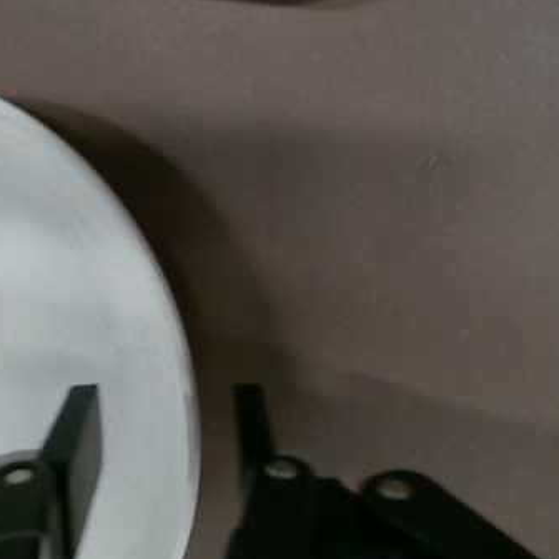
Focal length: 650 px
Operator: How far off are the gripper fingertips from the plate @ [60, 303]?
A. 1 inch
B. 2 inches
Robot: B
